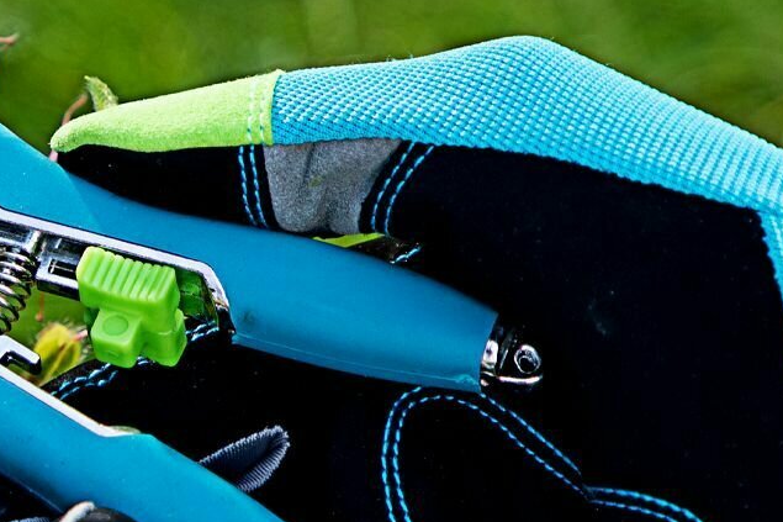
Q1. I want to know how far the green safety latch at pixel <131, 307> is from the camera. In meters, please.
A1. 0.521

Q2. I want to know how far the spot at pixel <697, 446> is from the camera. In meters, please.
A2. 0.529

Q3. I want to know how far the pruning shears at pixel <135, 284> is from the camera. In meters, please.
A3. 0.522

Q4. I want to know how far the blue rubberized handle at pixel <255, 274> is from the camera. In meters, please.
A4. 0.533

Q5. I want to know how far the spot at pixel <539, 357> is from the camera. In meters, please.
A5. 0.542

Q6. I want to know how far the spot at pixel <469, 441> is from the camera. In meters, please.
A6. 0.552

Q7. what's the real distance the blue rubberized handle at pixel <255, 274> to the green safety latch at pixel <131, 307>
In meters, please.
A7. 0.024

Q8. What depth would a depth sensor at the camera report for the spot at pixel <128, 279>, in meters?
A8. 0.523

